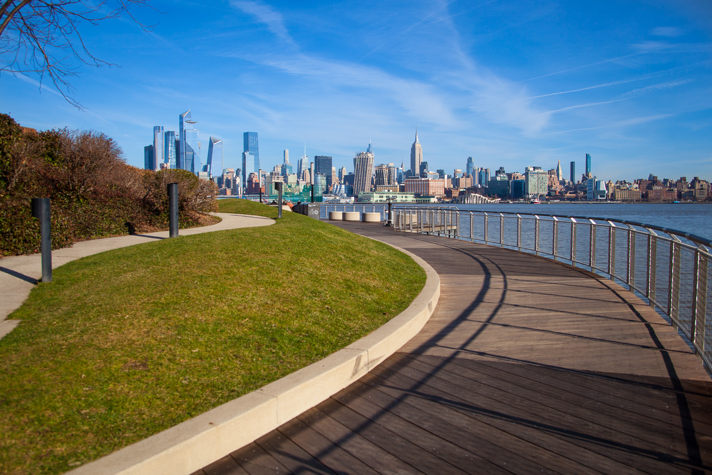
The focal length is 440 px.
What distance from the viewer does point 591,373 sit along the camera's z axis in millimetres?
4145

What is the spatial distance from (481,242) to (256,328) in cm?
1331

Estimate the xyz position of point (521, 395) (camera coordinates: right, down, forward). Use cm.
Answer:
(140, 133, 370)

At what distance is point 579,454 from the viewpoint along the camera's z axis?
2.85 meters

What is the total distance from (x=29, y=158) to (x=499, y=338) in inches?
412

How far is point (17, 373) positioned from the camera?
130 inches

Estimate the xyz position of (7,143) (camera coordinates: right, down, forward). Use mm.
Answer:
(-7369, -1992, 9266)

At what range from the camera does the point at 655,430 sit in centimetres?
311

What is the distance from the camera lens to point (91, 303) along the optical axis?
4.88 m

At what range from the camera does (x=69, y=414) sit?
2.87m

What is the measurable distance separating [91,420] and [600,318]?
233 inches

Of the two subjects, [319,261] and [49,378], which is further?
[319,261]

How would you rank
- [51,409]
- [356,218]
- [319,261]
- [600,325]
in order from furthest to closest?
[356,218]
[319,261]
[600,325]
[51,409]

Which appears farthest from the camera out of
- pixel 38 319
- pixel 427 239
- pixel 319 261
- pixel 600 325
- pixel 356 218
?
pixel 356 218

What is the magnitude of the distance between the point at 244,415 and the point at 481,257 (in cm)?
978

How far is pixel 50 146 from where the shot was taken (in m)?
11.6

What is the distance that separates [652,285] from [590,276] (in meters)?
2.73

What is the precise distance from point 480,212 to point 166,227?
10.4 m

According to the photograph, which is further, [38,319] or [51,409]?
[38,319]

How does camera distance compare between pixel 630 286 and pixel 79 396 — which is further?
pixel 630 286

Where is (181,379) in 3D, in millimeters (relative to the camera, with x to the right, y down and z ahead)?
(-1365, 1110, 3436)

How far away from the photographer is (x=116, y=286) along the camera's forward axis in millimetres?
5441

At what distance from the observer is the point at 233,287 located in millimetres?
5410
